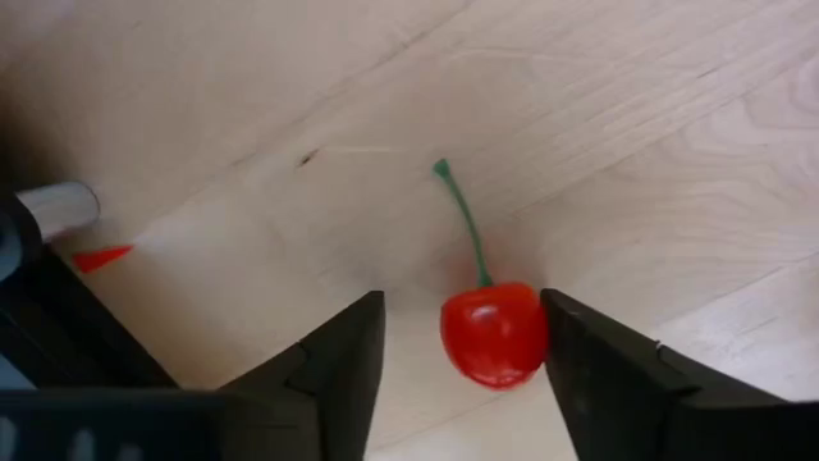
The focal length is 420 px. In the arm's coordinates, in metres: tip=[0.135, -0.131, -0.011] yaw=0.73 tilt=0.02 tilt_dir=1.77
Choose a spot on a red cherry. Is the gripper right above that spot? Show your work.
Red cherry: at (494, 334)
Where the gripper would land: (451, 307)
Gap right in the image ≈ 0.008 m
Gap up in the image ≈ 0.000 m
Image right, in the arm's axes = (cos(yaw), sin(yaw)) = (cos(0.73), sin(0.73)) = (0.745, 0.667)
Image up, in the arm's axes = (-sin(yaw), cos(yaw)) = (-0.667, 0.745)
Move = gap right × image right + gap up × image up = 0.008 × (0.745, 0.667) + 0.000 × (-0.667, 0.745) = (0.006, 0.005) m
Goal = tip + move = (0.135, -0.131) + (0.006, 0.005) = (0.141, -0.126) m
Length of the move = √(0.006² + 0.005²) = 0.008 m
Lined up (within 0.02 m)? 0.008 < 0.02, so yes
